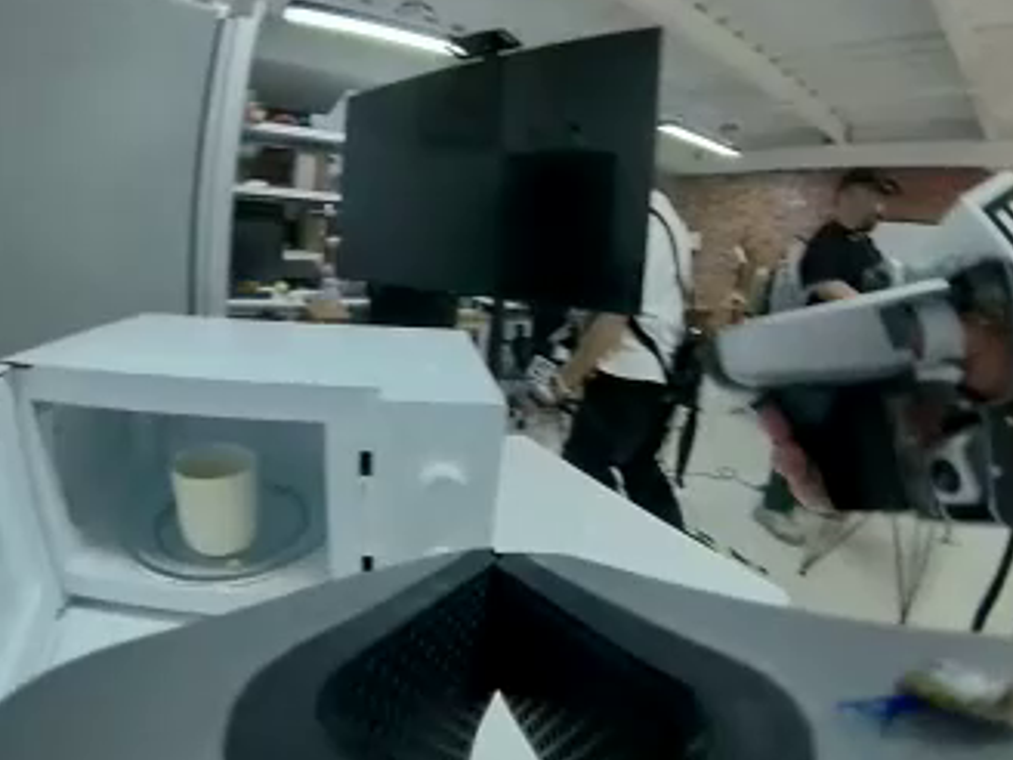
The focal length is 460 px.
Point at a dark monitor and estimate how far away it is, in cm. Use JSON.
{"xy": [508, 177], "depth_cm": 128.9}
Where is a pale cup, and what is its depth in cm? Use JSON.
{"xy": [211, 495], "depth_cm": 37.5}
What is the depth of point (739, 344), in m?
0.178
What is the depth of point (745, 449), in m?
3.077
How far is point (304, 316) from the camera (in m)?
2.509
